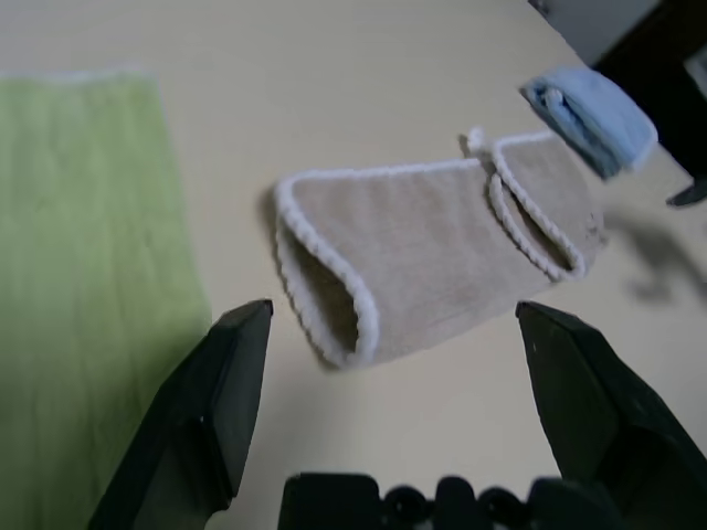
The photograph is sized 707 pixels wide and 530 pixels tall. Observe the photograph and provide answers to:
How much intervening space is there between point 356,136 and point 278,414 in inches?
7.79

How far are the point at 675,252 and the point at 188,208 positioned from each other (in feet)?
1.833

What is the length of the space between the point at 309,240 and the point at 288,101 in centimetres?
12.2

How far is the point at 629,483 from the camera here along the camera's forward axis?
0.241 feet

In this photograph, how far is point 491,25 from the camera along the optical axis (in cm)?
59.1

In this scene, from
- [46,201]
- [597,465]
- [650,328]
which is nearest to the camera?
[597,465]

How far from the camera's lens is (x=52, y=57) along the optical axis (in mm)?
210

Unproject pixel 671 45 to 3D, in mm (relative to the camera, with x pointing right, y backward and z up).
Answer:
(712, -968, 500)

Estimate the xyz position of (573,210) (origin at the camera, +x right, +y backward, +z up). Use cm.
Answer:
(20.3, -39.8, 5.4)

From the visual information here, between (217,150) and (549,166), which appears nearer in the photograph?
(217,150)

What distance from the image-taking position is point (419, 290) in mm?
252

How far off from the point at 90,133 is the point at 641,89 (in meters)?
1.190

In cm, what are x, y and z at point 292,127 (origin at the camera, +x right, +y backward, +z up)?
(-3.8, -27.2, 8.8)

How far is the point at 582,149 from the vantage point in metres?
0.493

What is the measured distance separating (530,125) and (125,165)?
418 millimetres

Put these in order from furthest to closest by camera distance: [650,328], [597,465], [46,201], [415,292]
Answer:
1. [650,328]
2. [415,292]
3. [46,201]
4. [597,465]

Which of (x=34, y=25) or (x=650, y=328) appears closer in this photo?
(x=34, y=25)

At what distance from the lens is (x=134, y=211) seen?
0.188m

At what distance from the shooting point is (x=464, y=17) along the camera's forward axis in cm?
55.6

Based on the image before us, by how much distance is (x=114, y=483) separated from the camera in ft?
0.214

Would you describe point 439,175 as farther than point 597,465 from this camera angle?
Yes

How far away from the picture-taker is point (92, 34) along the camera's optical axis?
0.753ft

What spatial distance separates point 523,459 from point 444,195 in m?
0.176
